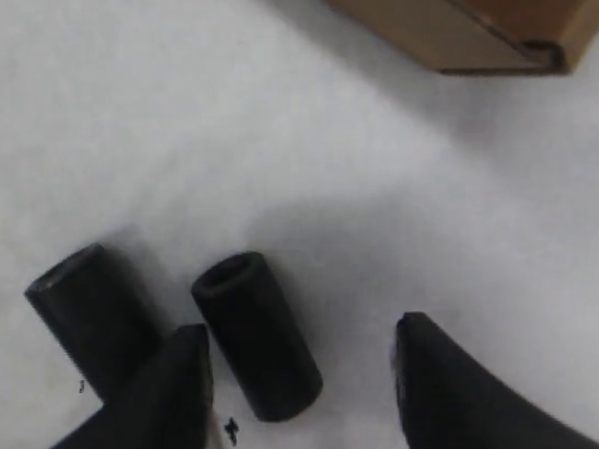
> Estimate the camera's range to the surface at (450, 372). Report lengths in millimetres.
90 millimetres
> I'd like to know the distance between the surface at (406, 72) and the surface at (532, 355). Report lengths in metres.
0.079 metres
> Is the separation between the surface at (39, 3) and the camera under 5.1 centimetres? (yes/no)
no
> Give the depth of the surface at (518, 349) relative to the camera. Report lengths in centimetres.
13.9 centimetres
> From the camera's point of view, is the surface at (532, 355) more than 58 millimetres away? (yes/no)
yes
